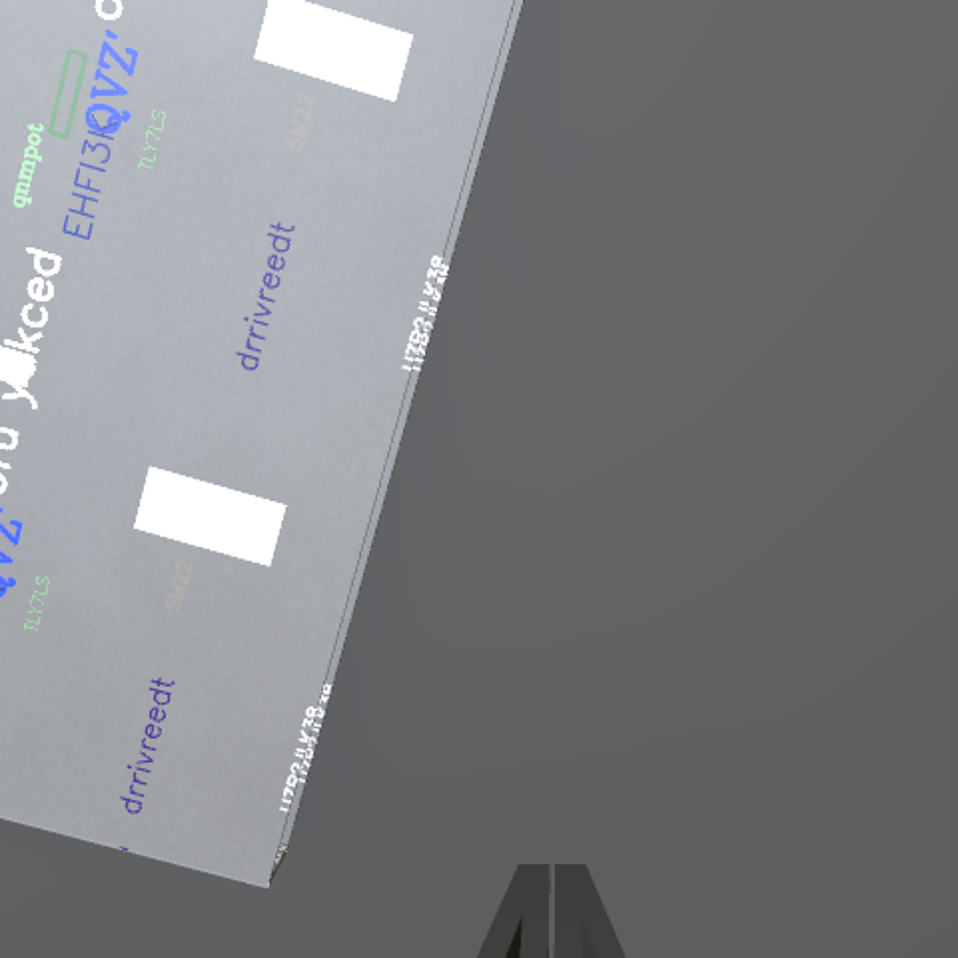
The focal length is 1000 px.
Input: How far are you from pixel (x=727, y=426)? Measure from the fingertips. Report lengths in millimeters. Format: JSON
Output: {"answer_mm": 70}
